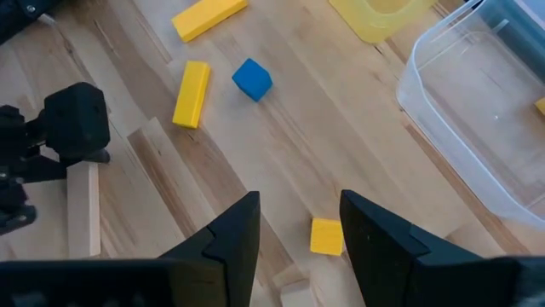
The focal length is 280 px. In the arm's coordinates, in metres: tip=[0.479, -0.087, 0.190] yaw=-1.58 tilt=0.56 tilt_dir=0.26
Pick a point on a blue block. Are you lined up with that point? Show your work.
Blue block: at (252, 79)
Spot straight below the gripper: (317, 202)
Error right in the picture: about -0.065 m
Error up in the picture: about 0.128 m
Picture right, in the arm's axes = (cos(yaw), sin(yaw)) = (cos(-1.58), sin(-1.58)) = (-0.009, -1.000)
Picture up, in the arm's axes = (-sin(yaw), cos(yaw)) = (1.000, -0.009)
Move = error right * picture right + error up * picture up = -0.065 * (-0.009, -1.000) + 0.128 * (1.000, -0.009) = (0.129, 0.064) m
New position = tip + move = (0.479, -0.087) + (0.129, 0.064) = (0.608, -0.023) m
Length of the move = sqrt(0.129^2 + 0.064^2) = 0.144 m
Lined up (within 0.02 m)? 0.144 >= 0.02, so no
